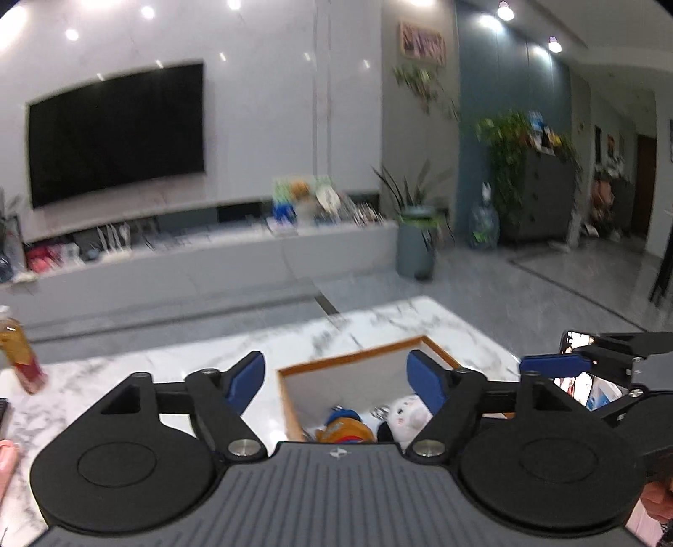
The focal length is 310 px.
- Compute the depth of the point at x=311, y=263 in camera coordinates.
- 1898mm
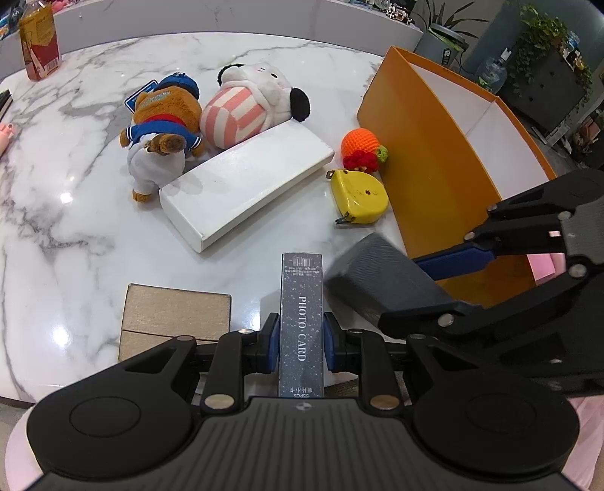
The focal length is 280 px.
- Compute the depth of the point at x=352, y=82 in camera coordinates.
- 378mm
